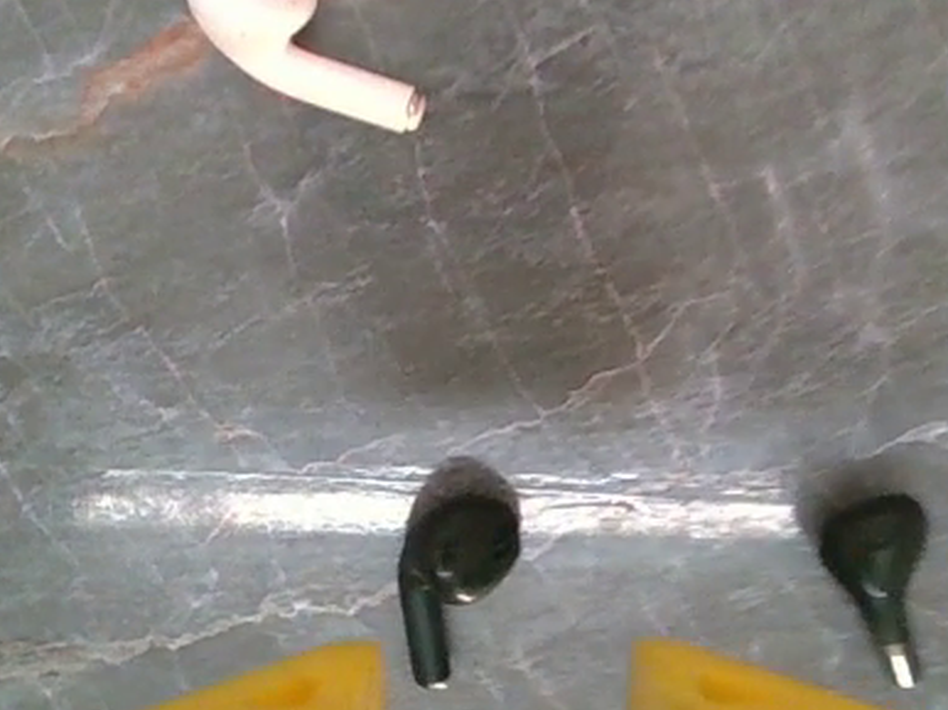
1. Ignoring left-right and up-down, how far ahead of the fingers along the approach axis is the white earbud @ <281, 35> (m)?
About 0.055 m along the axis.
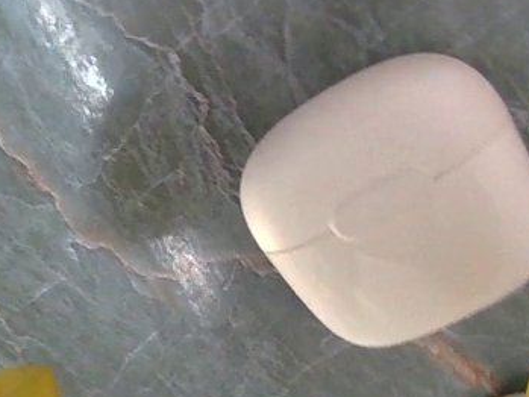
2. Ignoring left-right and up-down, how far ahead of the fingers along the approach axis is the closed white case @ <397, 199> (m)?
About 0.008 m along the axis.
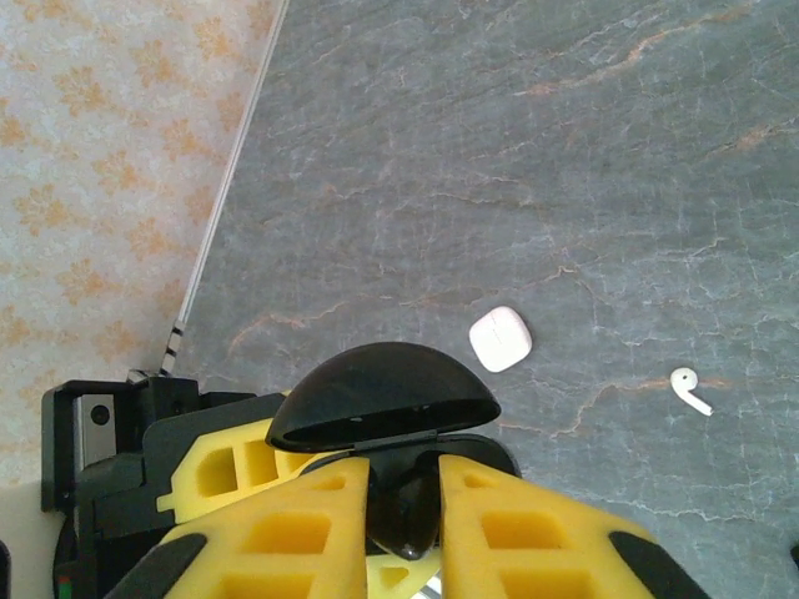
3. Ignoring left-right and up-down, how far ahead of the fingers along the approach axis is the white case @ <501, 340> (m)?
About 0.258 m along the axis.
